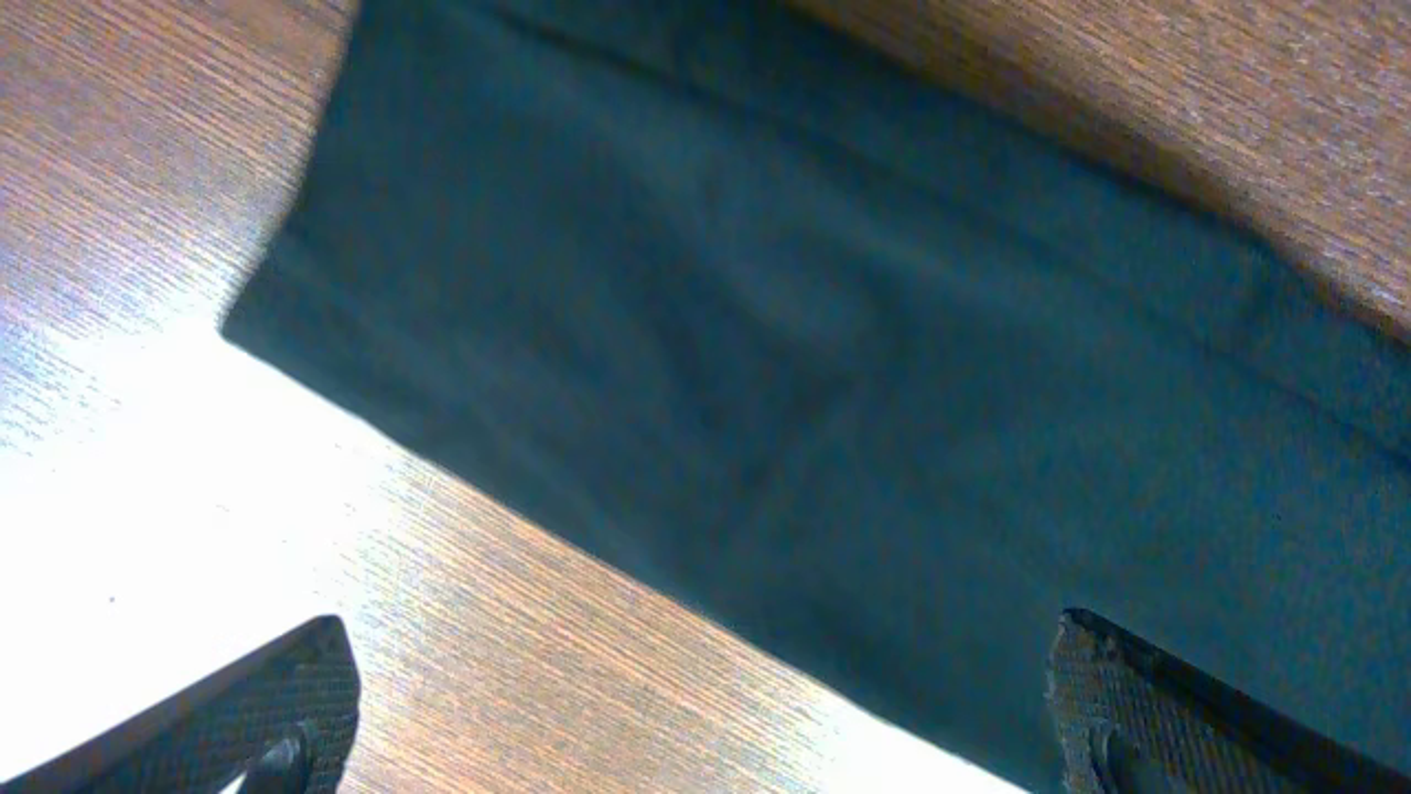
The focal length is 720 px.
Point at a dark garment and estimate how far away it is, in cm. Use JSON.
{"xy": [905, 387], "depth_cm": 15.7}
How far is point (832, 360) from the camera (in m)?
0.158
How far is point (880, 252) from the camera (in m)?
0.150
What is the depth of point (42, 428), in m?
0.200
